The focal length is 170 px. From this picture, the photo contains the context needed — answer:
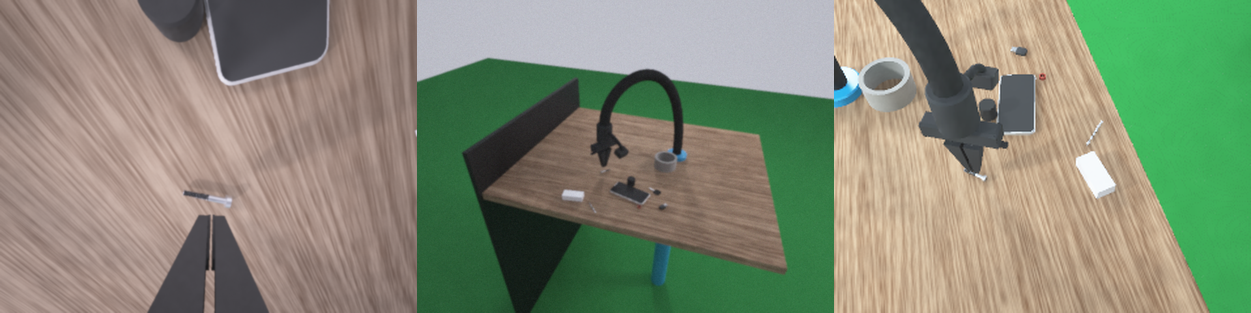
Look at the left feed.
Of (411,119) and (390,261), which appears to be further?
(390,261)

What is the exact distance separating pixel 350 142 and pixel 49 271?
0.338m

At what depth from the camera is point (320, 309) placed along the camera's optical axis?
21.7 cm

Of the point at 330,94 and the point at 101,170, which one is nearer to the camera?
the point at 330,94

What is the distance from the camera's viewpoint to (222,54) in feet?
0.345

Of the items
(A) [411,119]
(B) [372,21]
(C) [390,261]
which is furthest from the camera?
(C) [390,261]

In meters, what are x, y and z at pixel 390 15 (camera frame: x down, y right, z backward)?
(-0.087, 0.112, -0.103)

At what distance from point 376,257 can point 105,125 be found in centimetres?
29.8

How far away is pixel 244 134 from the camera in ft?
0.434

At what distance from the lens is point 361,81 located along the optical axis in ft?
0.385

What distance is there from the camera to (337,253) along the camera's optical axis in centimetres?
17.9

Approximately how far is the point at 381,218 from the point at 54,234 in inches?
12.89

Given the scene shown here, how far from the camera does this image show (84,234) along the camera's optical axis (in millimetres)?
173

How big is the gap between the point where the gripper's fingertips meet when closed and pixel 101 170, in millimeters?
103

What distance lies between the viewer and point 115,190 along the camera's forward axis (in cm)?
15.3

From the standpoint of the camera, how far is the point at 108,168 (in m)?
0.145

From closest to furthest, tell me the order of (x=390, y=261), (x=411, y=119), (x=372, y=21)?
(x=372, y=21), (x=411, y=119), (x=390, y=261)

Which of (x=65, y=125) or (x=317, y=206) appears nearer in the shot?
(x=65, y=125)

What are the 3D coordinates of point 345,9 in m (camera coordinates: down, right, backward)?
(-0.090, 0.084, -0.103)

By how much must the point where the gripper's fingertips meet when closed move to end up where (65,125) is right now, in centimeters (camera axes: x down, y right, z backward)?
(-7.3, -11.5, -0.3)

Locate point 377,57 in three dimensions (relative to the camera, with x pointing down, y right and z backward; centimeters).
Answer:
(-6.6, 11.3, -11.2)

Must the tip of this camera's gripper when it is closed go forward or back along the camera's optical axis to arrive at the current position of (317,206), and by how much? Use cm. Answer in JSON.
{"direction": "forward", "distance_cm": 2.8}

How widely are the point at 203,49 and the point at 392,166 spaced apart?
0.179 m

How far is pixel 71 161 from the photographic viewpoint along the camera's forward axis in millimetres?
143

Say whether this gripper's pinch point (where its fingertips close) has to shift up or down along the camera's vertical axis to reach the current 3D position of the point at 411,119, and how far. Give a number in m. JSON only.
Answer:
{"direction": "up", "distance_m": 0.076}

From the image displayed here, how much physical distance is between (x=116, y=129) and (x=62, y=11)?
0.077 meters

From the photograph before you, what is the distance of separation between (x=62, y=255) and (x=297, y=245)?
0.255 m
